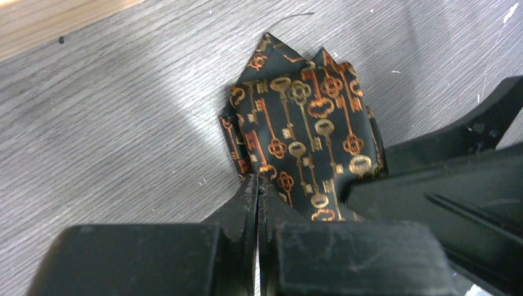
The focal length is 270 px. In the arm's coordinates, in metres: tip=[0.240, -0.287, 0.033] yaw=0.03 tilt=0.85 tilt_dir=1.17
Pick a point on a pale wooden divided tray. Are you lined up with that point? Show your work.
Pale wooden divided tray: at (37, 21)
Spot straight below the gripper: (244, 175)
Gap right in the picture ≈ -0.094 m
Gap up in the picture ≈ 0.075 m
Picture right, in the arm's axes = (cos(yaw), sin(yaw)) = (cos(0.03), sin(0.03)) = (1.000, 0.030)
Picture up, in the arm's axes = (-sin(yaw), cos(yaw)) = (-0.030, 1.000)
Move = gap right × picture right + gap up × picture up = -0.094 × (1.000, 0.030) + 0.075 × (-0.030, 1.000) = (-0.096, 0.072) m
Goal = tip + move = (0.240, -0.287) + (-0.096, 0.072) = (0.144, -0.215) m
Distance to move = √((-0.096)² + 0.072²) = 0.120 m
Lined up (within 0.02 m)? 0.120 ≥ 0.02, so no
